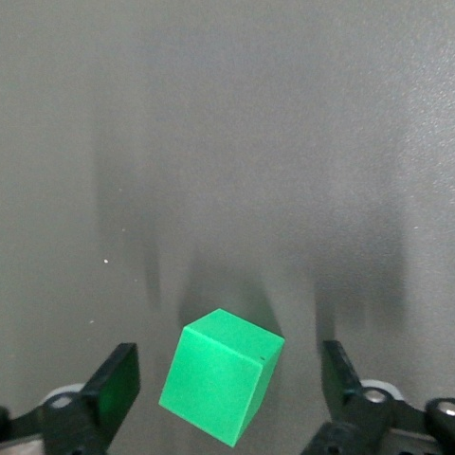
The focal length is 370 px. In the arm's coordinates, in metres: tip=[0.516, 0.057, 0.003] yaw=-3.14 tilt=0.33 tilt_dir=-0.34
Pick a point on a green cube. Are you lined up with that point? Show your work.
Green cube: pixel (221, 387)
Where the gripper would land: (231, 370)
Gap right in the image: about 0.007 m (measured in the arm's xy plane; from this camera angle, the point appears left of the landing spot)
Gap up in the image: about 0.004 m
Image right, in the arm's axes = (cos(yaw), sin(yaw)) = (cos(-3.14), sin(-3.14)) = (-1.000, -0.002)
Image up, in the arm's axes = (-sin(yaw), cos(yaw)) = (0.002, -1.000)
Move = gap right * image right + gap up * image up = 0.007 * (-1.000, -0.002) + 0.004 * (0.002, -1.000) = (-0.007, -0.004) m
Goal = tip + move = (0.516, 0.057) + (-0.007, -0.004) = (0.509, 0.053) m
Length of the move = sqrt((-0.007)^2 + (-0.004)^2) = 0.008 m
Lined up (within 0.02 m)? 0.008 < 0.02, so yes
